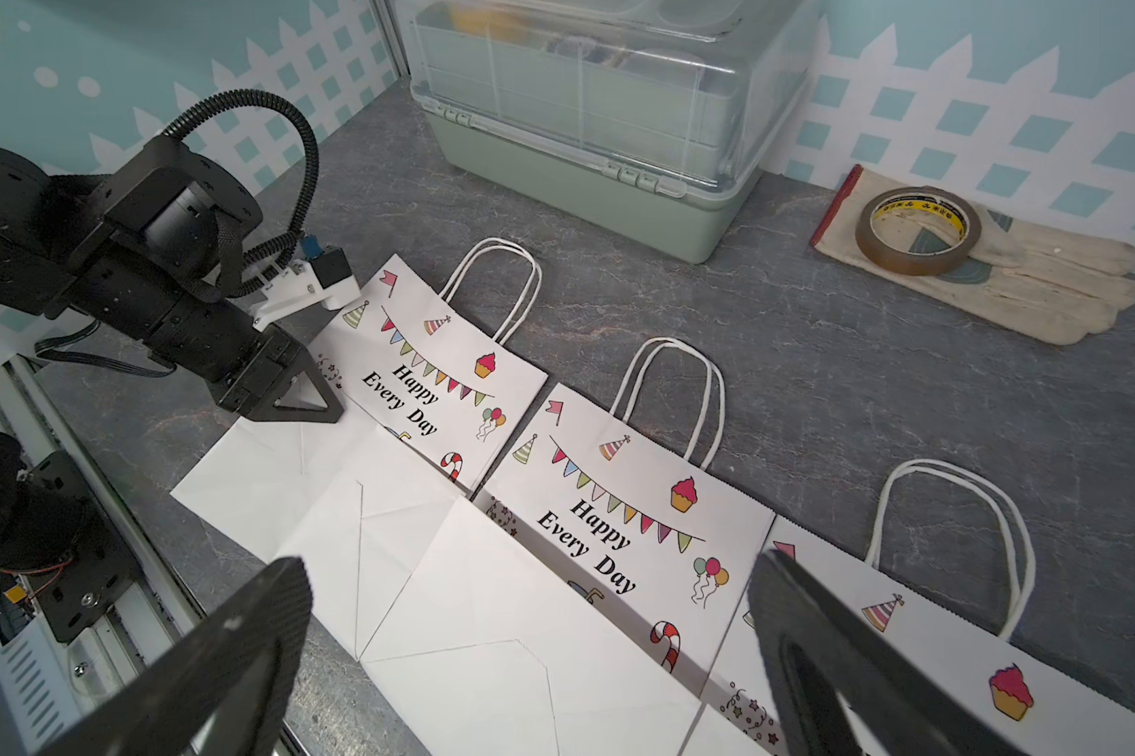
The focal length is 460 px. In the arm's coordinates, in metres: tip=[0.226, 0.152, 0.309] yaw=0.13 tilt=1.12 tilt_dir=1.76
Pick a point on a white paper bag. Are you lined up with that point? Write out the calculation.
White paper bag: at (438, 381)
Going straight down, the gripper lands at: (580, 676)
Error right in the image ≈ -0.134 m
Error up in the image ≈ 0.241 m
Image right, in the arm's axes = (cos(yaw), sin(yaw)) = (cos(0.13), sin(0.13)) = (0.992, 0.130)
Image up, in the arm's axes = (-sin(yaw), cos(yaw)) = (-0.130, 0.992)
Move = error right × image right + error up × image up = -0.134 × (0.992, 0.130) + 0.241 × (-0.130, 0.992) = (-0.164, 0.222) m
Target = tip + move = (0.226, 0.152) + (-0.164, 0.222) = (0.062, 0.374) m
Distance to move = √((-0.164)² + 0.222²) = 0.276 m
Lined up (within 0.02 m)? 0.276 ≥ 0.02, so no
